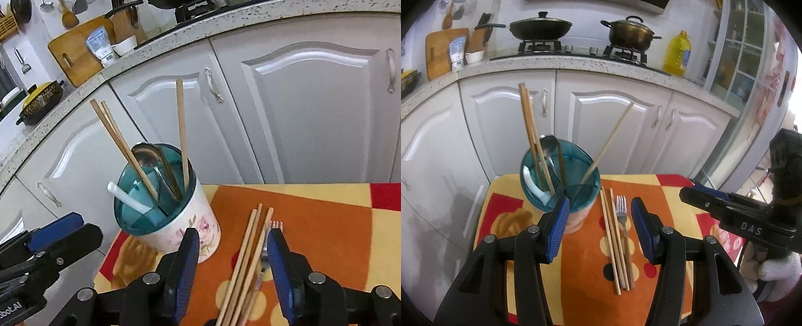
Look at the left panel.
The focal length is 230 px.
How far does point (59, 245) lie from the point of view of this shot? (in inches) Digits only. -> 4.8
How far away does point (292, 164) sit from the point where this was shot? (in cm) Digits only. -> 67.9
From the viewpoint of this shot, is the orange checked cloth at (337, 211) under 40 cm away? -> yes
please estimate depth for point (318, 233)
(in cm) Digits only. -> 25.9
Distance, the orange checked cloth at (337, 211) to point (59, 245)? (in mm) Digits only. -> 320
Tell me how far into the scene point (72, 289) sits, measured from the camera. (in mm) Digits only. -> 629
